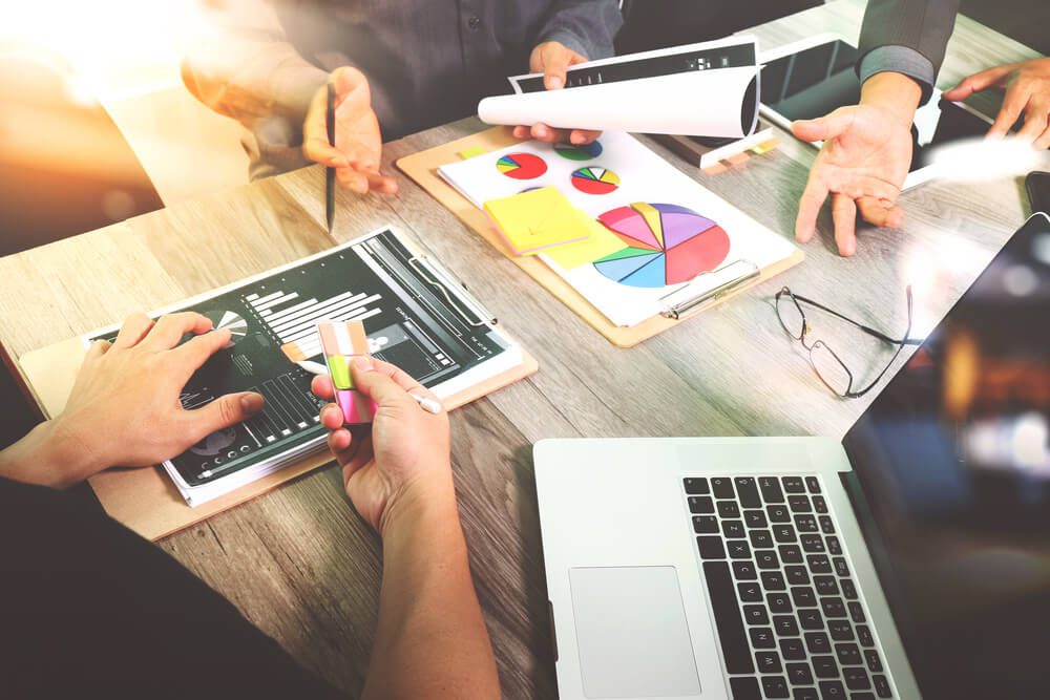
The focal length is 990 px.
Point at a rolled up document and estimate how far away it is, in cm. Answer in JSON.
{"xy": [646, 93], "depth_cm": 75.4}
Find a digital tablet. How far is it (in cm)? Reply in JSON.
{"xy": [840, 86], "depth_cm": 90.9}
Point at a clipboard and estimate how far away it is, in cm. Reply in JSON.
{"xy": [152, 485], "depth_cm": 58.1}
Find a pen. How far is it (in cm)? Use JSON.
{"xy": [330, 170], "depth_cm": 79.7}
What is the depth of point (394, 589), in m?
0.535
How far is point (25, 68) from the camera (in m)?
1.092
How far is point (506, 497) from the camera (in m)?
0.597
